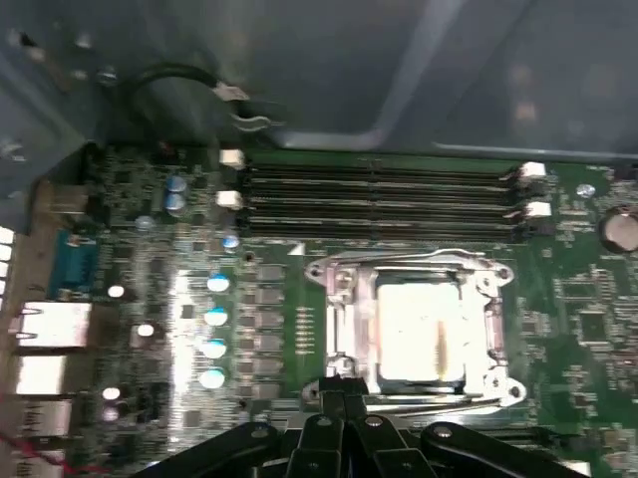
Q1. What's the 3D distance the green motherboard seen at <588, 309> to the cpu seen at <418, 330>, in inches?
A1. Looks like 3.7 inches.

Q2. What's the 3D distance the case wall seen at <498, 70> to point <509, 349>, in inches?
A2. Looks like 5.0 inches.

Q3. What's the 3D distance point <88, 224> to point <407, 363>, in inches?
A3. Looks like 6.3 inches.

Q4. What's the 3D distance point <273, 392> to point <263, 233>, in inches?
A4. Looks like 2.9 inches.

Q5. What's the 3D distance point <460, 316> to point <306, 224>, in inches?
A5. Looks like 3.4 inches.

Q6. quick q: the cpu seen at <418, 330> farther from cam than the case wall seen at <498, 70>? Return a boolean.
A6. true

